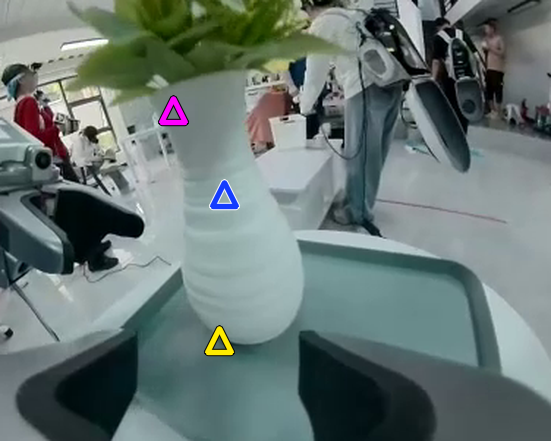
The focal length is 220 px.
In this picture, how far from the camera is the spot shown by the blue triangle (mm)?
Depth: 132mm.
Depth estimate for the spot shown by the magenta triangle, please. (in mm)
Its depth is about 105mm.
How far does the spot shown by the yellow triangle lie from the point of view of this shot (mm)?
189mm or so.
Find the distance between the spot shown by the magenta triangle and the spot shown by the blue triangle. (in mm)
Looks like 58mm.
